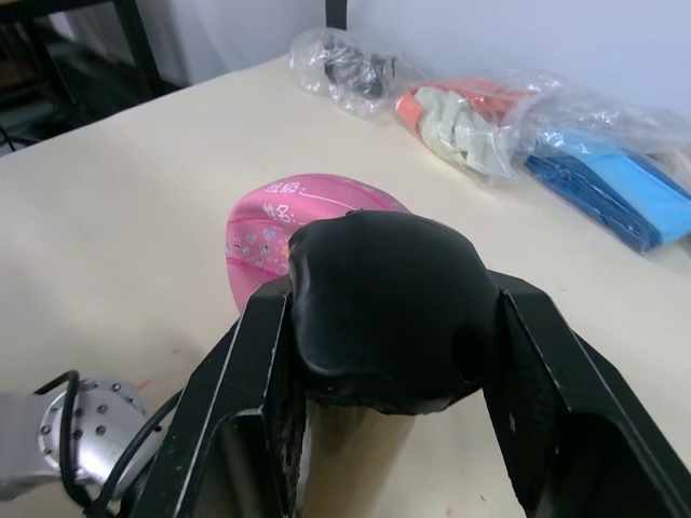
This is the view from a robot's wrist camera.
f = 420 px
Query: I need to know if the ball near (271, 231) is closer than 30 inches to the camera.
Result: Yes
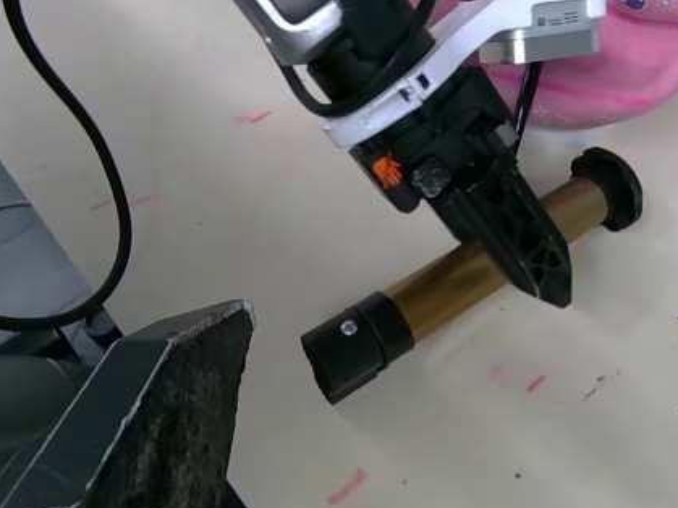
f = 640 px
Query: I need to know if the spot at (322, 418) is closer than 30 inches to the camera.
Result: Yes
